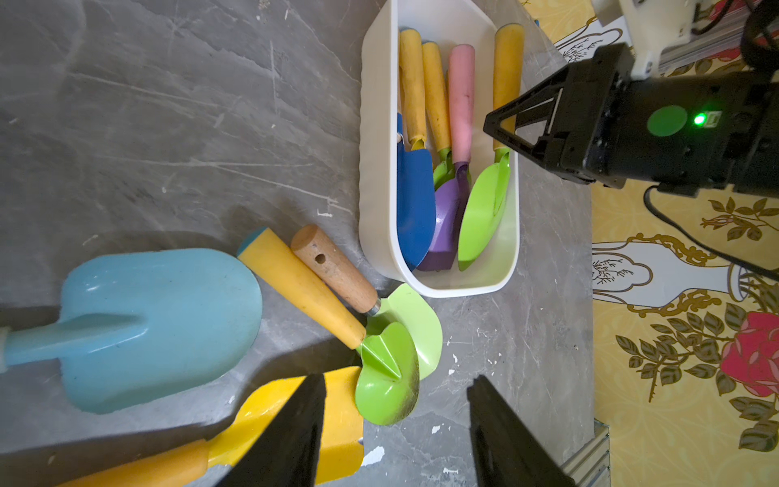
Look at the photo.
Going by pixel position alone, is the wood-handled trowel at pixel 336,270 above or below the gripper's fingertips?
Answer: above
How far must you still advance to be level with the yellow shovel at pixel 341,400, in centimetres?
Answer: approx. 6.5 centimetres
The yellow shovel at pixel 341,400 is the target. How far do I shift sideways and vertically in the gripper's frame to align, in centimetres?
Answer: 3.6 centimetres to the left / 10.3 centimetres down
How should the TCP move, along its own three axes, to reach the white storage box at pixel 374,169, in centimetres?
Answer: 1.2 centimetres to the left / 3.8 centimetres up / 14.1 centimetres forward
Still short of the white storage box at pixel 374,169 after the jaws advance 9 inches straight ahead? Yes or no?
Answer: no
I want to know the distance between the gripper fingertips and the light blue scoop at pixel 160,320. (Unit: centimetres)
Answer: approx. 14.2 centimetres
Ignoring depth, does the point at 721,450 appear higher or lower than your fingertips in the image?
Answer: lower
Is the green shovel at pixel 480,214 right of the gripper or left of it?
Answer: right
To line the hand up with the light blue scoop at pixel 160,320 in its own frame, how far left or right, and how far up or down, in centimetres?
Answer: 13.0 centimetres to the left / 2.1 centimetres down
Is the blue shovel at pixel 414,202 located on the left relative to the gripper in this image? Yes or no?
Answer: no
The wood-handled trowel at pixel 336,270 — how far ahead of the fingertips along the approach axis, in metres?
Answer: approx. 0.096 metres
